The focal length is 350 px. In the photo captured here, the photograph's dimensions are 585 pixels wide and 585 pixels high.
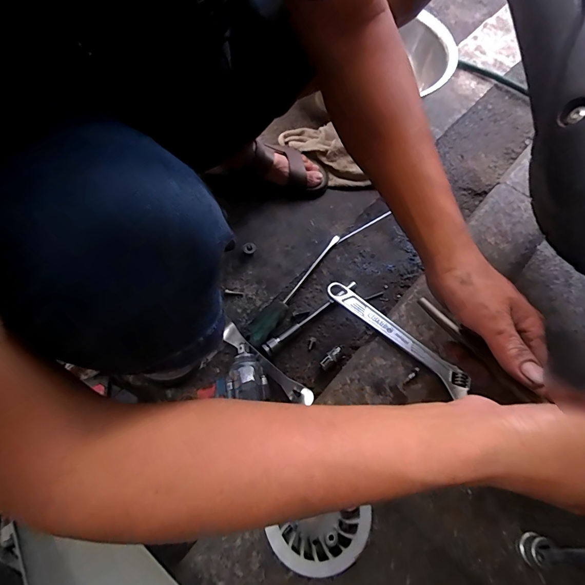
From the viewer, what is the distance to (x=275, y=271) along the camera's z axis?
630 mm

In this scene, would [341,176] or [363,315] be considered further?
[341,176]

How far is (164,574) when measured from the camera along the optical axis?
16.10 inches

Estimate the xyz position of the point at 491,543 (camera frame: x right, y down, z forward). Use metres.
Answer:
(0.242, 0.305, 0.423)

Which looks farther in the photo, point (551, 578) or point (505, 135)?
point (505, 135)

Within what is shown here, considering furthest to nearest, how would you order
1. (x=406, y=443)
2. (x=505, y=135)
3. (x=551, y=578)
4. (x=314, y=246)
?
(x=505, y=135) → (x=314, y=246) → (x=551, y=578) → (x=406, y=443)

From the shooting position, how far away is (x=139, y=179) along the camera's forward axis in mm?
173

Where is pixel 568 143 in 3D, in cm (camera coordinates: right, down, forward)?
(22.9, -12.4, 28.9)

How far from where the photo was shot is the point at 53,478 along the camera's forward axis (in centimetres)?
17.8

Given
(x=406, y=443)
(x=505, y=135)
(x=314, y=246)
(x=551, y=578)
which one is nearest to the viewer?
(x=406, y=443)

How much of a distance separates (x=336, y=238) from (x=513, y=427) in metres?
0.498

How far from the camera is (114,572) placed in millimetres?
403

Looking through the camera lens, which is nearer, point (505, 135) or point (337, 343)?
point (337, 343)

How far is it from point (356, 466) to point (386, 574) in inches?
12.86

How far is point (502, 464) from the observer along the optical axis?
19.1cm

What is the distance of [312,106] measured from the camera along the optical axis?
29.27 inches

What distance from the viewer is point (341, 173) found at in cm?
70.2

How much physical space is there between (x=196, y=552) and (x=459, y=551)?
314 mm

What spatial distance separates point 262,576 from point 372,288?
43.8 cm

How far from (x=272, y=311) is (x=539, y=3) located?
47.7 centimetres

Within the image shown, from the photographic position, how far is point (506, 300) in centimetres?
28.0

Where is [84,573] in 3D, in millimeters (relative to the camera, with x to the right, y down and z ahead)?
(-236, 319, 396)

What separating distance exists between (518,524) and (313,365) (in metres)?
0.324
